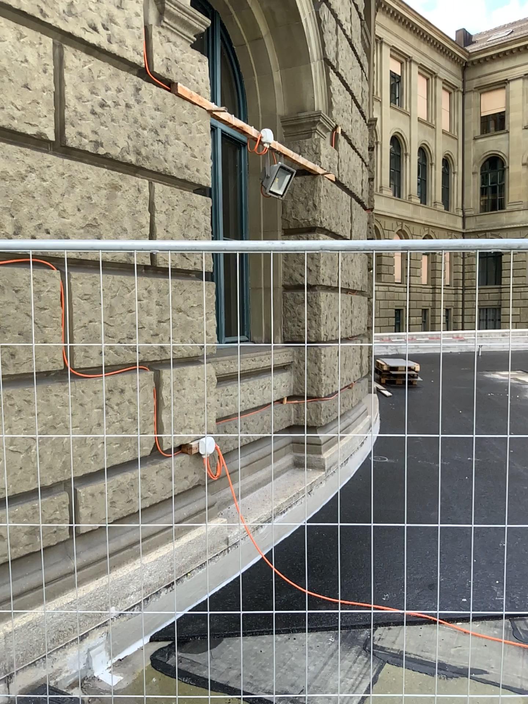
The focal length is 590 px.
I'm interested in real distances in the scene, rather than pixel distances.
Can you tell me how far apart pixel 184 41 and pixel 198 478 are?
258 centimetres

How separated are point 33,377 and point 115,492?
95 cm

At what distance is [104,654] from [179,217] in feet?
7.53

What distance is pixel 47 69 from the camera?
2566mm

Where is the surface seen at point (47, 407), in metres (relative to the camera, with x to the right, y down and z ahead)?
(-0.97, 0.25, 2.60)

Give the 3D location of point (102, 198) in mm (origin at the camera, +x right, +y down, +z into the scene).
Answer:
(-784, -729, 2820)

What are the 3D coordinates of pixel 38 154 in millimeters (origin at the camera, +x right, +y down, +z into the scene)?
(-985, -852, 2555)

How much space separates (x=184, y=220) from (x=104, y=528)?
5.71 ft

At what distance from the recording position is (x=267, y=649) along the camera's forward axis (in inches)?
116

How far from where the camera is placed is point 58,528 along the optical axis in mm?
2631

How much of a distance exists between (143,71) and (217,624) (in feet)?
9.65

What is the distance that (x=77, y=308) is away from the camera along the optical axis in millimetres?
2658

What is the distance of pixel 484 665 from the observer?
2.84 m

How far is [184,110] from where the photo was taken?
3.35m

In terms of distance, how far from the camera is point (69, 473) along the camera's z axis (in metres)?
2.65

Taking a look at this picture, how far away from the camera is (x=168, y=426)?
3.04m

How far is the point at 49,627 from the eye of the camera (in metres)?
1.93
